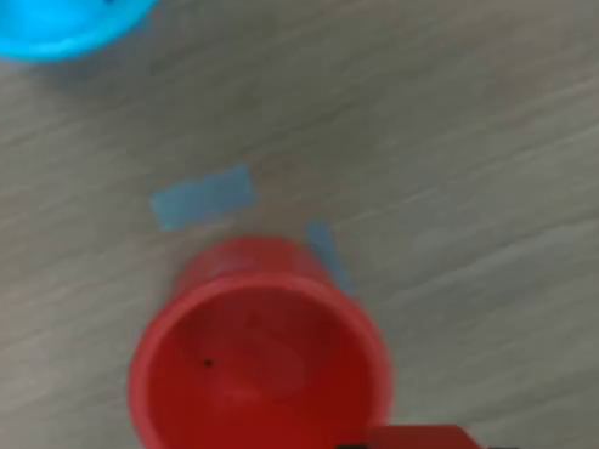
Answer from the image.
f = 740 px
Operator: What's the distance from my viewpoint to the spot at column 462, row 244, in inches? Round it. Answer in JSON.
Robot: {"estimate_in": 13}
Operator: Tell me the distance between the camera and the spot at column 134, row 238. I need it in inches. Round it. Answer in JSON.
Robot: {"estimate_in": 13}
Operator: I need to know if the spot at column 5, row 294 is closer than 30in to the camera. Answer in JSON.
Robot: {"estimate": true}
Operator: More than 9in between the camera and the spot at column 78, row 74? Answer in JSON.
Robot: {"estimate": true}
